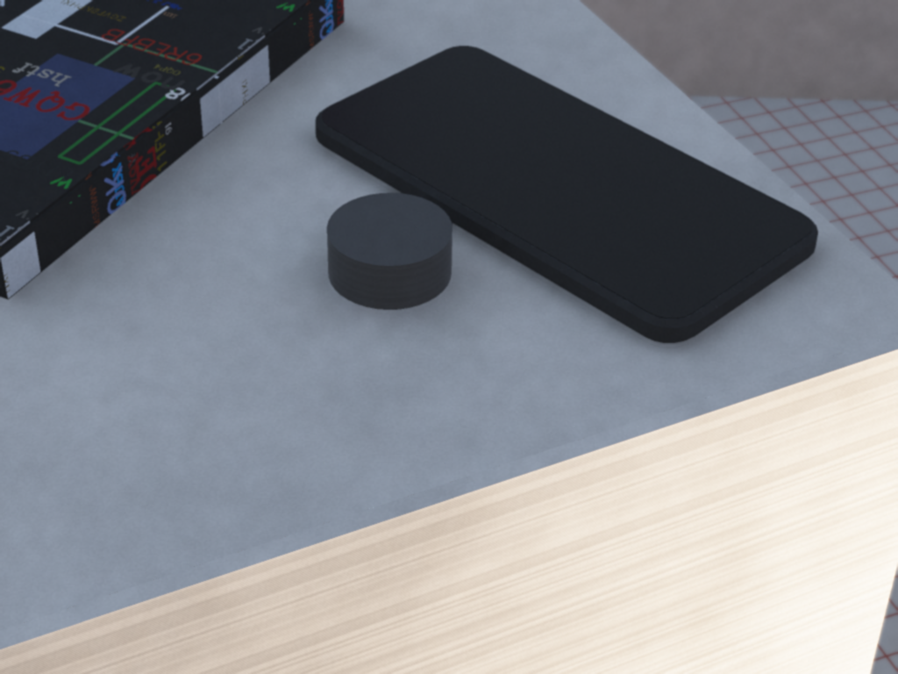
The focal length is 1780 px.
[INFO] the cap seen at (389, 251) range from camera: 48.2 centimetres.
[INFO] spatial distance the surface at (195, 472) to the phone seen at (571, 191): 14.9 centimetres.
[INFO] the phone seen at (571, 191) depth: 51.9 centimetres.
[INFO] camera-to-surface at (816, 189) distance: 301.1 centimetres.
[INFO] depth at the surface at (195, 472): 43.5 centimetres.
[INFO] proximity winner the surface at (881, 252) vs the surface at (10, 455): The surface at (10, 455).
[INFO] straight-line distance the cap seen at (389, 251) to the surface at (73, 376): 9.1 centimetres.
[INFO] camera depth of the surface at (73, 376): 46.3 centimetres.
